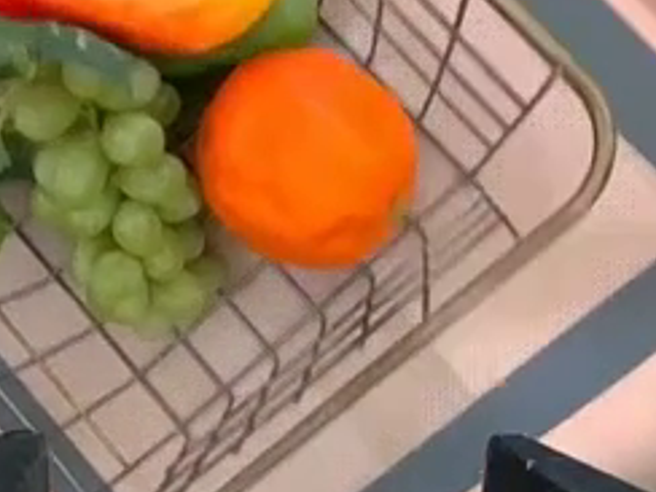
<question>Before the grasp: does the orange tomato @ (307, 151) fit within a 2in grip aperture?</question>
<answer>Nope.</answer>
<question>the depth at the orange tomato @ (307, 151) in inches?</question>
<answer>11in.</answer>
